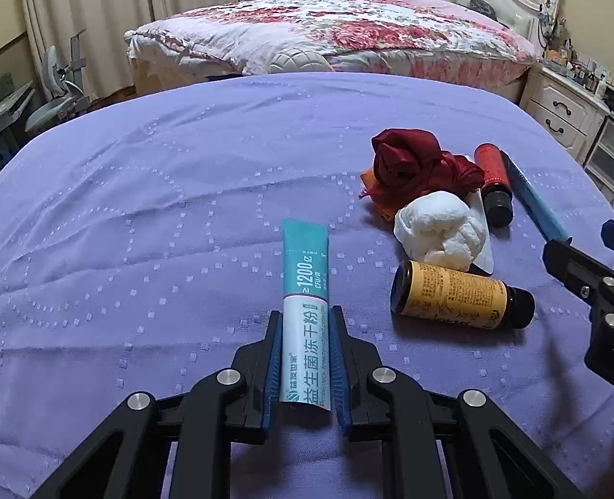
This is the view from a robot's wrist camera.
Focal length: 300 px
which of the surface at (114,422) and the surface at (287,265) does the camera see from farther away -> the surface at (287,265)
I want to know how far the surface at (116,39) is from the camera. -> about 1.595 m
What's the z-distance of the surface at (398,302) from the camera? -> about 0.117 m
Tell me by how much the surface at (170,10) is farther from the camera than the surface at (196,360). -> about 1.565 m
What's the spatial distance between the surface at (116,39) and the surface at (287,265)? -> about 2.744 m
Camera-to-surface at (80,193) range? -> about 0.190 m
